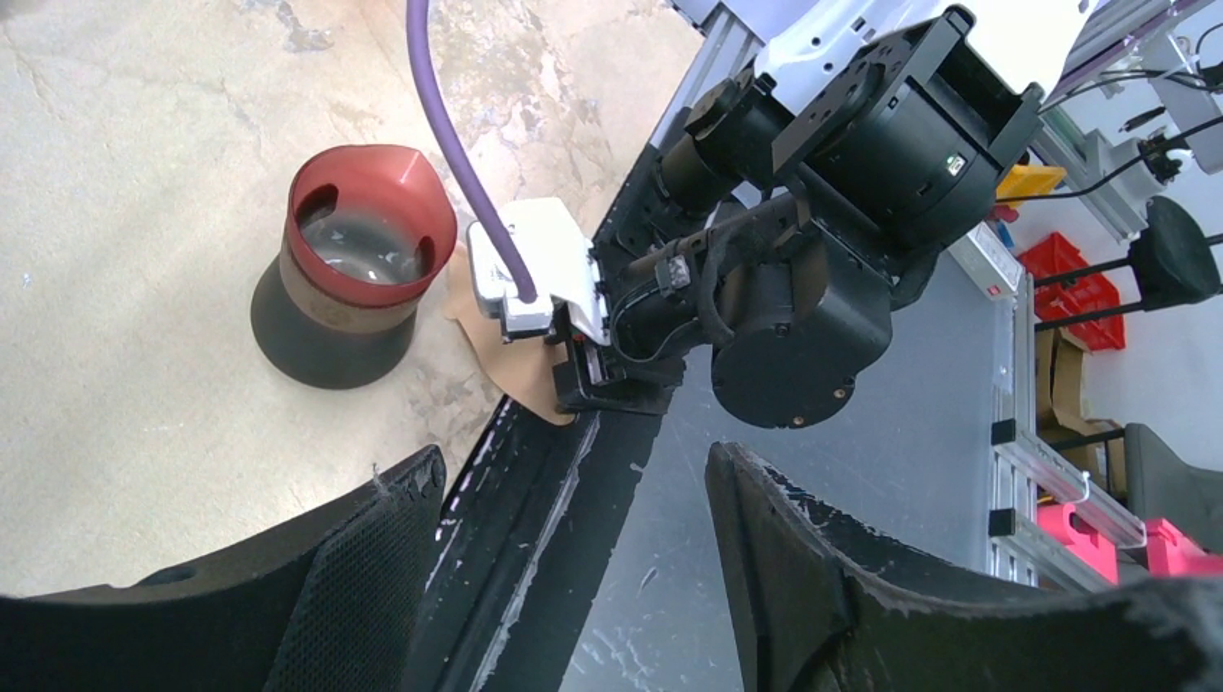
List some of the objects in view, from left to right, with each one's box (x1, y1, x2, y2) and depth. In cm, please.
1. red and black cup: [251, 144, 457, 389]; 32.5 cm
2. red plastic crate: [1020, 232, 1125, 350]; 247.6 cm
3. black chair: [1034, 196, 1223, 332]; 161.0 cm
4. cardboard box: [1036, 330, 1125, 497]; 240.9 cm
5. black chair: [1053, 424, 1223, 554]; 181.5 cm

